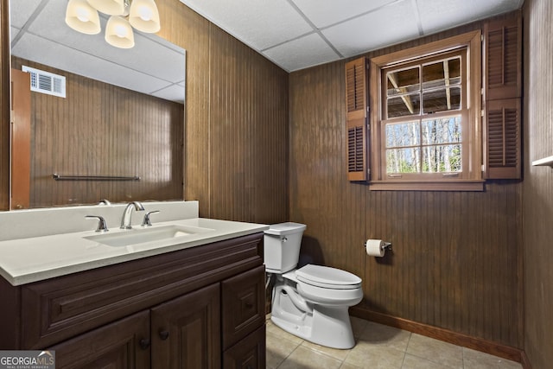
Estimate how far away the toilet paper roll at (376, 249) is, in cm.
218.8
